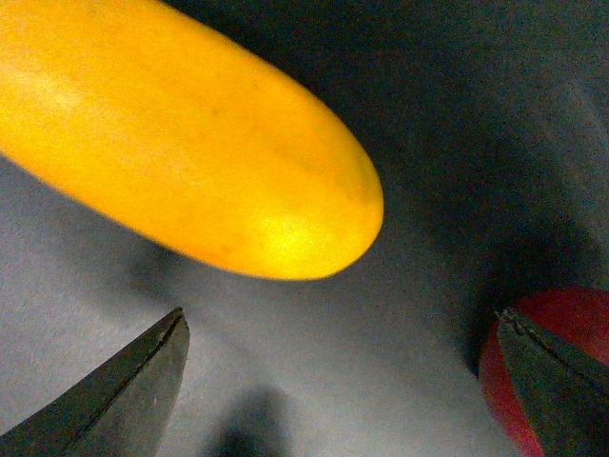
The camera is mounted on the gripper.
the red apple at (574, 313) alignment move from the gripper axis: Right: 9.1 centimetres and down: 2.5 centimetres.
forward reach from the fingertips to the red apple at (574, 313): 3.0 centimetres.
